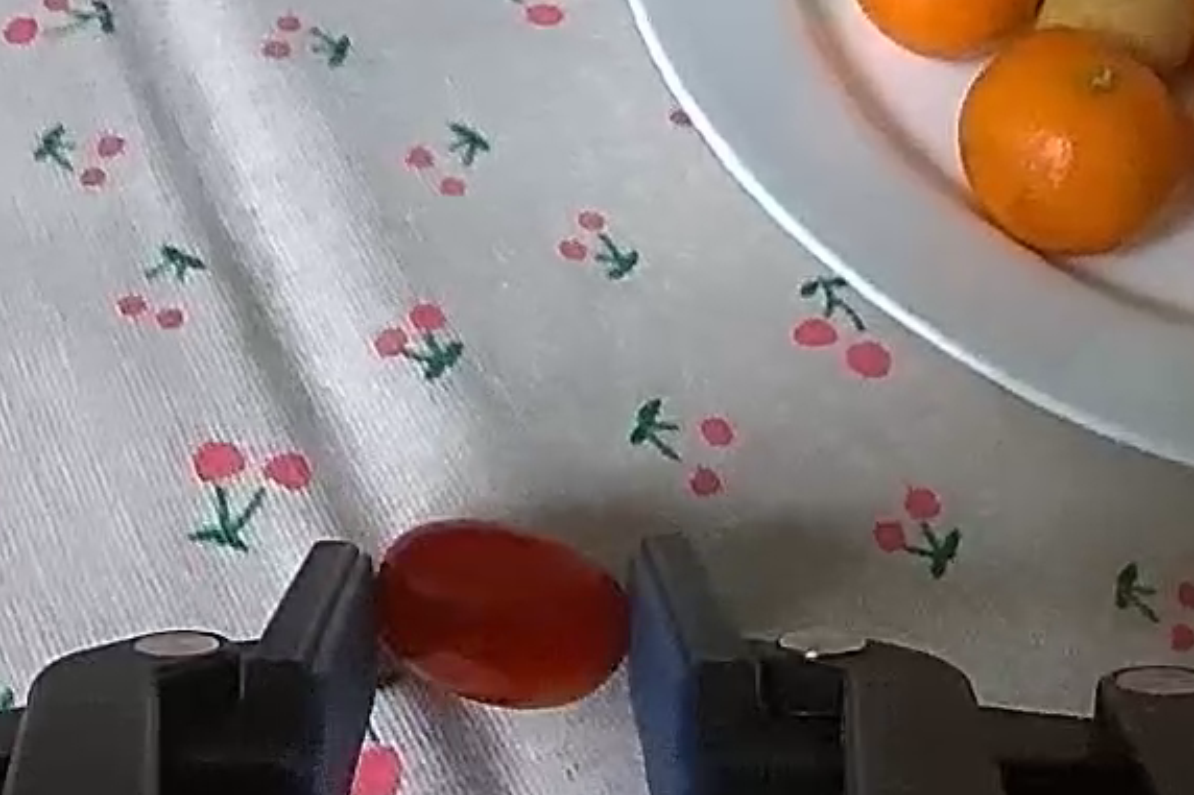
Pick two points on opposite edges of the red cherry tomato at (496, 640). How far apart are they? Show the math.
Real size ≈ 2.0 cm
Opposite edges: (484, 704), (519, 528)
Size in the image = √((519 − 484)² + (704 − 528)²) = 179 px
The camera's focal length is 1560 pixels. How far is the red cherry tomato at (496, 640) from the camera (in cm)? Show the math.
Distance = focal length × real size ÷ size in the image = 1560 × 2.0 ÷ 179 = 17.4 cm
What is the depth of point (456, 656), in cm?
16.2
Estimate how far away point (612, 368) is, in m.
0.202
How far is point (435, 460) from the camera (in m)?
0.191
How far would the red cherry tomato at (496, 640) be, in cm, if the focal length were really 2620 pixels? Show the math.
Distance = focal length × real size ÷ size in the image = 2620 × 2.0 ÷ 179 = 29.3 cm
